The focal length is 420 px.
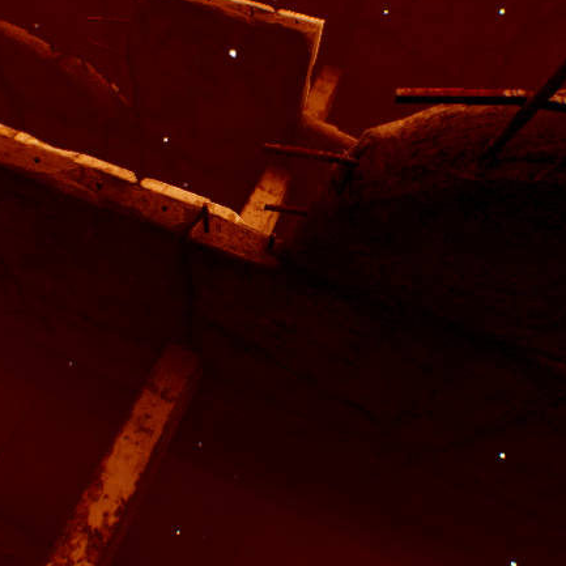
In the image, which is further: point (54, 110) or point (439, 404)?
point (54, 110)

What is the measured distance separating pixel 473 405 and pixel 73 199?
3.23 metres

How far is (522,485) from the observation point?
170 inches

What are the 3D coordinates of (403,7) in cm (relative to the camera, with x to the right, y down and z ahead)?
(188, -439, 643)

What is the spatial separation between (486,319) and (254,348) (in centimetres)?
199

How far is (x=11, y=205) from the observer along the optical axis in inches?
134

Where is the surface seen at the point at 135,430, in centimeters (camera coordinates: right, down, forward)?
(-140, 136, 395)

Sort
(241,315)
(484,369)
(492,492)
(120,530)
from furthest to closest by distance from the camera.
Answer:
(492,492) → (120,530) → (241,315) → (484,369)

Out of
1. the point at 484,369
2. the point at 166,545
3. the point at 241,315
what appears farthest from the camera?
the point at 166,545

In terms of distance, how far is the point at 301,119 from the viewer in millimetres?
5460

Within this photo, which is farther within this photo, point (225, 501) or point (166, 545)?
point (225, 501)

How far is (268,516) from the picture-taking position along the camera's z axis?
10.7 m

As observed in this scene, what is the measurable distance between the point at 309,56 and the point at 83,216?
3129 mm

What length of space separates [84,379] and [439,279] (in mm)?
7647

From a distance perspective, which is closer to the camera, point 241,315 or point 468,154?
point 468,154

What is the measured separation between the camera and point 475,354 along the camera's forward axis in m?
2.68

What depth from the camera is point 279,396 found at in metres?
4.63

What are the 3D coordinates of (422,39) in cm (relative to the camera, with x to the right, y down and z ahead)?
(227, -401, 674)

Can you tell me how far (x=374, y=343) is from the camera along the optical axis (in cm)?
296

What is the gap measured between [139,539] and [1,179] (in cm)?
975

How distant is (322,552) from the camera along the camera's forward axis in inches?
416

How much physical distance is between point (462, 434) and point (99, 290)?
3.54 m

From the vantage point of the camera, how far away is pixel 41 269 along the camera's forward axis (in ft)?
14.4
